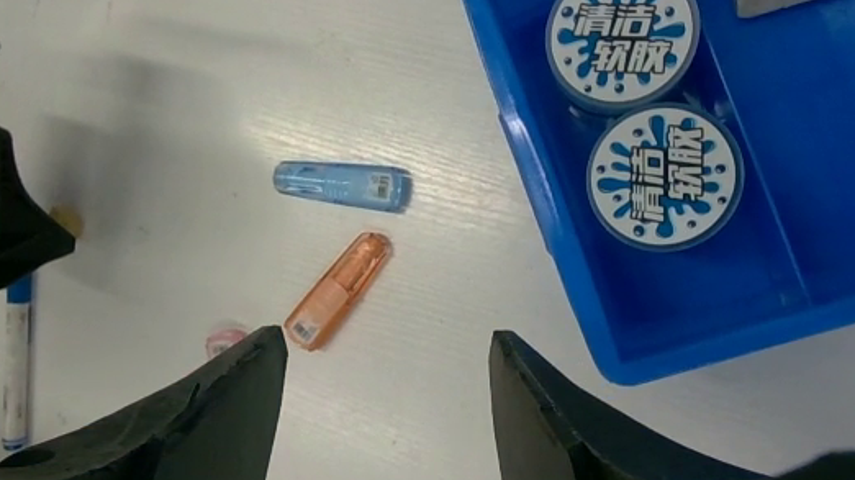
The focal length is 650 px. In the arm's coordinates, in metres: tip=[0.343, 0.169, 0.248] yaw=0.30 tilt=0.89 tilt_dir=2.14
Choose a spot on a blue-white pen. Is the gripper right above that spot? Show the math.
Blue-white pen: pixel (25, 298)
Spot straight below the gripper: (526, 285)
Gap right in the image ≈ -0.363 m
Gap up in the image ≈ -0.019 m
Image right, in the arm's axes = (cos(yaw), sin(yaw)) = (cos(0.30), sin(0.30)) = (0.955, 0.296)
Image up, in the arm's axes = (-sin(yaw), cos(yaw)) = (-0.296, 0.955)
Move = gap right × image right + gap up × image up = -0.363 × (0.955, 0.296) + (-0.019) × (-0.296, 0.955) = (-0.341, -0.126) m
Goal = tip + move = (0.343, 0.169) + (-0.341, -0.126) = (0.002, 0.043) m
Distance to move = √((-0.341)² + (-0.126)²) = 0.364 m
Lined up (within 0.02 m)? 0.364 ≥ 0.02, so no
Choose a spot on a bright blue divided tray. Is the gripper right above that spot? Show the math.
Bright blue divided tray: pixel (811, 84)
Spot straight below the gripper: (526, 285)
Gap right in the image ≈ 0.141 m
Gap up in the image ≈ 0.103 m
Image right, in the arm's axes = (cos(yaw), sin(yaw)) = (cos(0.30), sin(0.30)) = (0.955, 0.296)
Image up, in the arm's axes = (-sin(yaw), cos(yaw)) = (-0.296, 0.955)
Move = gap right × image right + gap up × image up = 0.141 × (0.955, 0.296) + 0.103 × (-0.296, 0.955) = (0.104, 0.140) m
Goal = tip + move = (0.343, 0.169) + (0.104, 0.140) = (0.447, 0.309) m
Distance to move = √(0.104² + 0.140²) = 0.174 m
Lined up (within 0.02 m)? 0.174 ≥ 0.02, so no
